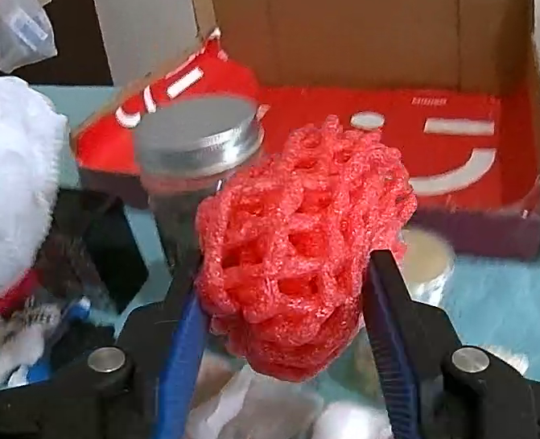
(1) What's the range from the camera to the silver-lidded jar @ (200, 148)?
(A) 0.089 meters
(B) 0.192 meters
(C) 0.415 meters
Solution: B
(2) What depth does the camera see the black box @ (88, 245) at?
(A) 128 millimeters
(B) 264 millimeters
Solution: B
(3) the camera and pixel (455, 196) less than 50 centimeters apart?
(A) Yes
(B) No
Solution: A
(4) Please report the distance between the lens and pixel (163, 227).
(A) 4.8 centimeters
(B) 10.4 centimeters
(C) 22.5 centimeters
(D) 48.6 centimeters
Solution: C
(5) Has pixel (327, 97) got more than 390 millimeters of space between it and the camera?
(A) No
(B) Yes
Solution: B
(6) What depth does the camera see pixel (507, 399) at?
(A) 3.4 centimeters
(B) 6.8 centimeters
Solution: B
